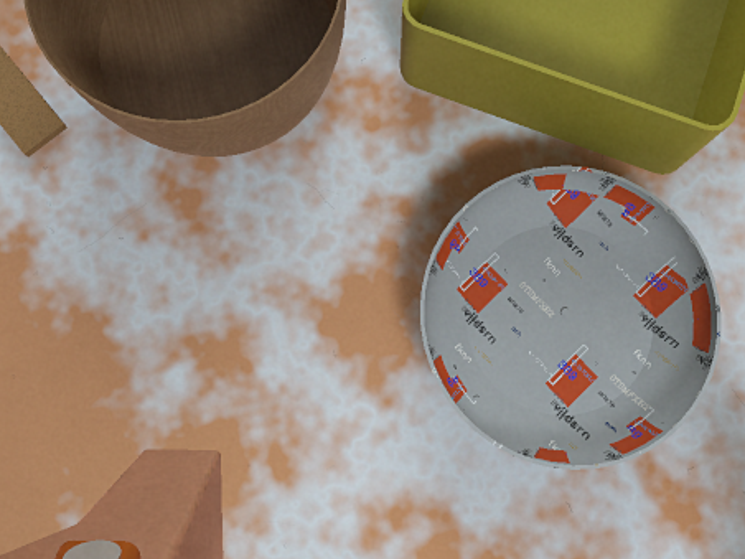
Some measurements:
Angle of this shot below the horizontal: 82 degrees
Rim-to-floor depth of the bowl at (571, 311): 0.026 m
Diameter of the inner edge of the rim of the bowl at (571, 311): 0.120 m
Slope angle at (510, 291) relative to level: 0 degrees
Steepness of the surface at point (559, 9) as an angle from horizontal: 0 degrees
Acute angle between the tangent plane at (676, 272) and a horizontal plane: 47 degrees
